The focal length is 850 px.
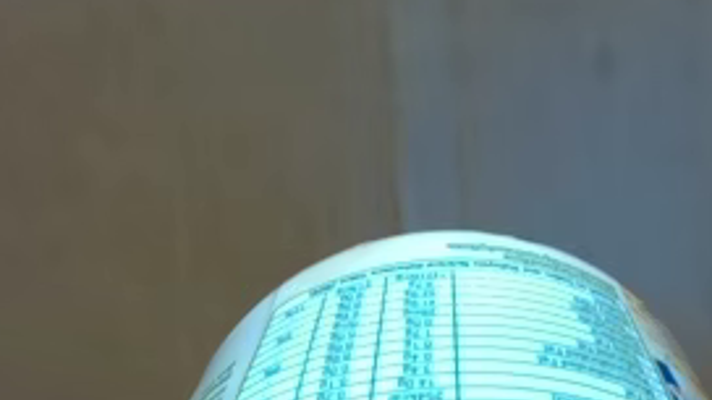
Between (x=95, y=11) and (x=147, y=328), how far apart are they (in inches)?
3.61

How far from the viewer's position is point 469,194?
0.196 m

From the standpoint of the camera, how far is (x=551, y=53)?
0.176 meters

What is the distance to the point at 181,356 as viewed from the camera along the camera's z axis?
10.19 inches

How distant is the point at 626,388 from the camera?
78 mm

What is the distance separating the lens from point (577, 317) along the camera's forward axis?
0.286 feet

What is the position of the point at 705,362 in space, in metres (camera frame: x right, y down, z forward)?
(0.080, 0.037, 0.184)

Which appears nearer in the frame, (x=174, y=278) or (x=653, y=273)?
(x=653, y=273)

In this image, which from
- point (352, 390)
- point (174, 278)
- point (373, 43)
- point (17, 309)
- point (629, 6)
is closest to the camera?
point (352, 390)

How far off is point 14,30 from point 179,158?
5.5 centimetres

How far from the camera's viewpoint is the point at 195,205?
235 mm

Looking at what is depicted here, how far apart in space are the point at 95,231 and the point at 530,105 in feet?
0.445

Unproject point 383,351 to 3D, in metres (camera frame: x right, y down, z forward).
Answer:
(0.003, 0.015, 0.081)

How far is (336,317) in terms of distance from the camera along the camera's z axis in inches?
3.52

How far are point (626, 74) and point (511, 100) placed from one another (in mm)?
26

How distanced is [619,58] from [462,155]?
0.139 feet

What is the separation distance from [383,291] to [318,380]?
0.050 feet

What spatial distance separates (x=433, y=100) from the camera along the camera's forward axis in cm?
19.2

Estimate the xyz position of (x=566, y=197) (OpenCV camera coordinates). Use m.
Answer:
(0.047, -0.001, 0.185)

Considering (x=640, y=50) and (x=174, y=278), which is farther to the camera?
(x=174, y=278)

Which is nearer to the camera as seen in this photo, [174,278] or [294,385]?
[294,385]

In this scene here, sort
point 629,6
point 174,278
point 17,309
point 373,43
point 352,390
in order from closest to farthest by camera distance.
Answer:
1. point 352,390
2. point 629,6
3. point 373,43
4. point 174,278
5. point 17,309

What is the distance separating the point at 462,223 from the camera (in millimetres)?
200
